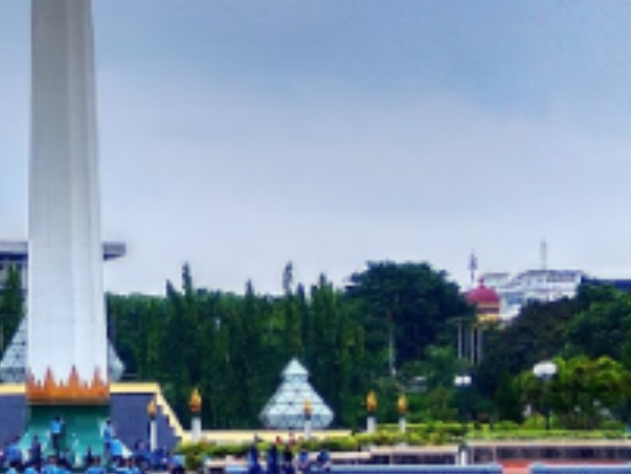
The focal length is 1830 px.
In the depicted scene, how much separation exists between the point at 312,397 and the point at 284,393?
1.57m

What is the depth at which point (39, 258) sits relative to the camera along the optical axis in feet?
166

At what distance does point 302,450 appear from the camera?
49397mm

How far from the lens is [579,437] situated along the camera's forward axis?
53143 millimetres

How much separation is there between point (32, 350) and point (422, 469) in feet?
44.4

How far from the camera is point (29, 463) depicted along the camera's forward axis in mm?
34745

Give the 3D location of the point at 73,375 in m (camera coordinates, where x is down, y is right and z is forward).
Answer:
(3.87, -6.71, 50.92)

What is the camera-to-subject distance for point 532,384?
64970 mm

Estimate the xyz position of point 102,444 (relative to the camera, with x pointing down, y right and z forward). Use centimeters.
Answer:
(562, -576, 4954)

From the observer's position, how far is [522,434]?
5654cm

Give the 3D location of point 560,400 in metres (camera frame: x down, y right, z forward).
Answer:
(5.23, 7.75, 61.02)

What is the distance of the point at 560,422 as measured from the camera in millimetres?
65479

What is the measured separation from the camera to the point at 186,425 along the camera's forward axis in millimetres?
79853

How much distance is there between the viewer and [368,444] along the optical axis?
5524cm
